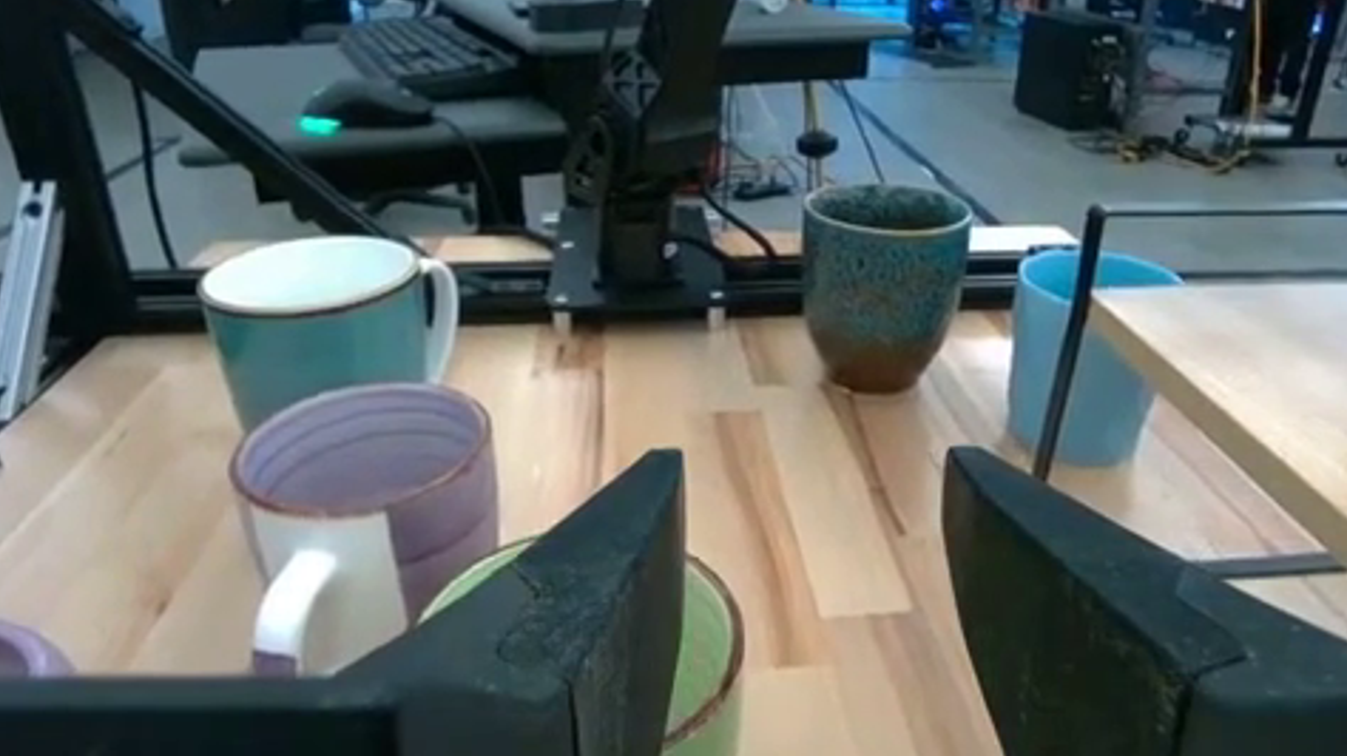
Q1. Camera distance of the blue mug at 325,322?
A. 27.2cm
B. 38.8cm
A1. B.

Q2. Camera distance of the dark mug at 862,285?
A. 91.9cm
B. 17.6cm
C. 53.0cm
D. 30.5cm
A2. C.

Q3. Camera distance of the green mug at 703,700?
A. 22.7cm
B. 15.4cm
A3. A.

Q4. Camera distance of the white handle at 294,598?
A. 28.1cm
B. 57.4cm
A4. A.

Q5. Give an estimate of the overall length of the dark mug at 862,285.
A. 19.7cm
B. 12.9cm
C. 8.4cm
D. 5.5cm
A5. B.

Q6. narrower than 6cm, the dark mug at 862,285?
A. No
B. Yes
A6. A.

